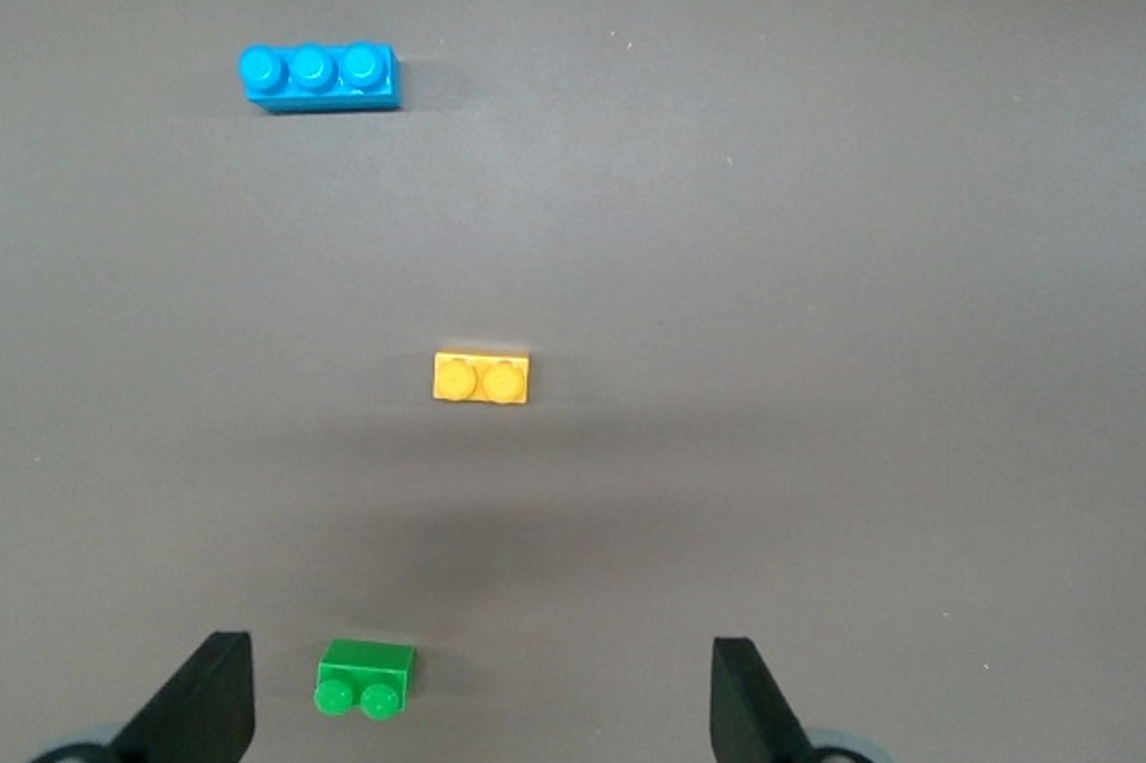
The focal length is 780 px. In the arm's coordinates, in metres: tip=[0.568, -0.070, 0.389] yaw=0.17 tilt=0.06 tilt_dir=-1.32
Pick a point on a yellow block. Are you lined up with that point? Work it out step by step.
Yellow block: pixel (495, 379)
Where the gripper would land: (517, 372)
Gap right in the picture: about -0.015 m
Gap up in the picture: about -0.004 m
Picture right, in the arm's axes = (cos(yaw), sin(yaw)) = (cos(0.17), sin(0.17)) = (0.986, 0.169)
Picture up, in the arm's axes = (-sin(yaw), cos(yaw)) = (-0.169, 0.986)
Move = gap right * picture right + gap up * picture up = -0.015 * (0.986, 0.169) + (-0.004) * (-0.169, 0.986) = (-0.014, -0.006) m
Goal = tip + move = (0.568, -0.070) + (-0.014, -0.006) = (0.554, -0.076) m
Length of the move = sqrt((-0.014)^2 + (-0.006)^2) = 0.015 m
Lined up (within 0.02 m)? 0.015 < 0.02, so yes
